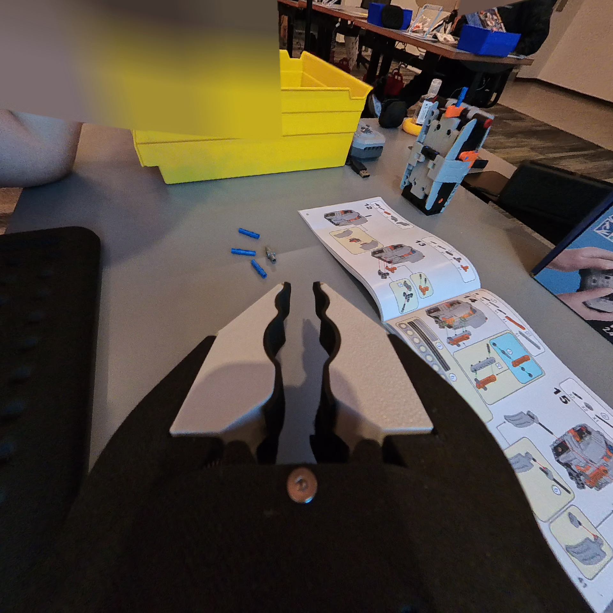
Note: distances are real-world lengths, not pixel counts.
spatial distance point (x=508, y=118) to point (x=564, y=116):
47.6 inches
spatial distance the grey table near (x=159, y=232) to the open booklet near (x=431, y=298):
11.1 inches
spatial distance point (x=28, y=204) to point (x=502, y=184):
25.7 inches
